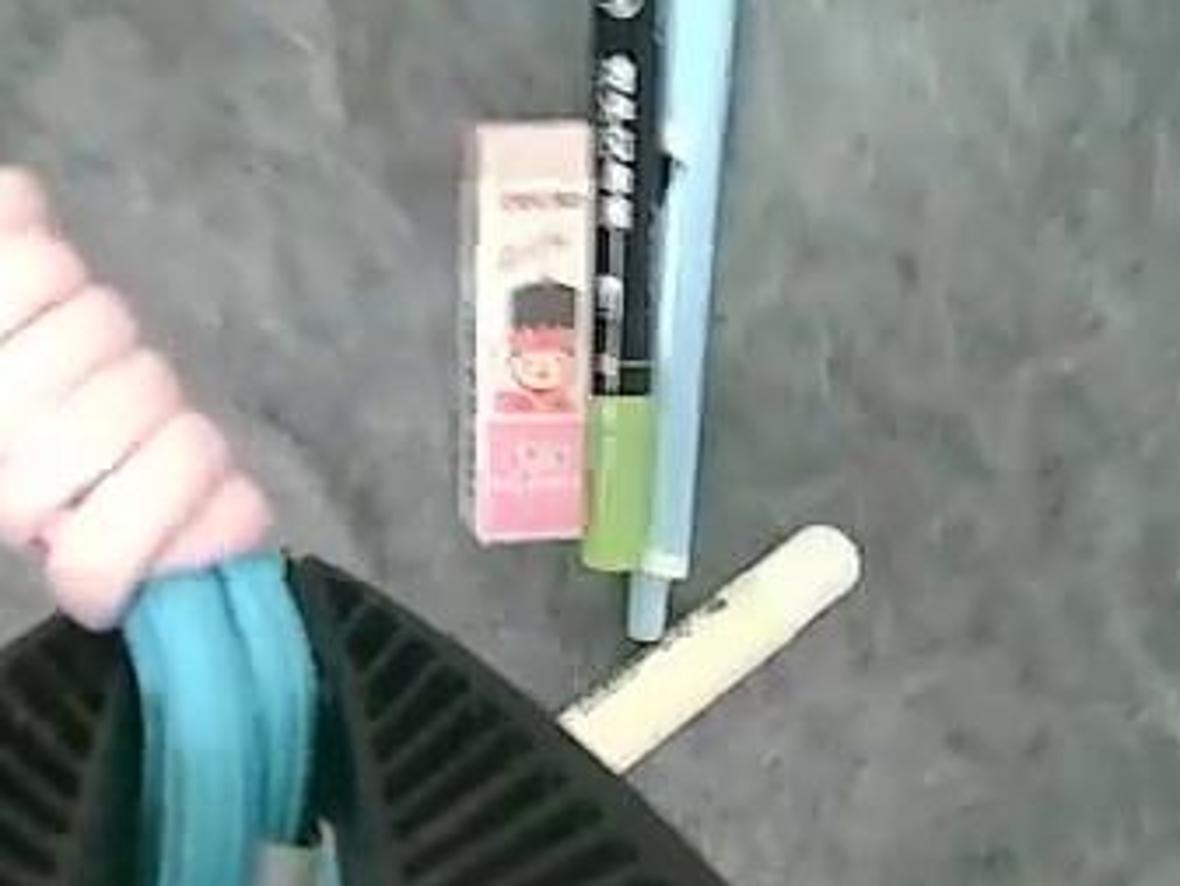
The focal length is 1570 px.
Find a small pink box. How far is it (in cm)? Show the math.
Position in the image: (526, 183)
Endpoints: (525, 124), (525, 541)
Size in the image = 541 − 124 = 417 px
Actual size ≈ 5.8 cm
Distance = focal length × actual size / size in the image = 1570 × 5.8 / 417 = 21.8 cm
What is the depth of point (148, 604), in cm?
12.0
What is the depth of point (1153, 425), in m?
0.249
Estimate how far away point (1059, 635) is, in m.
0.249
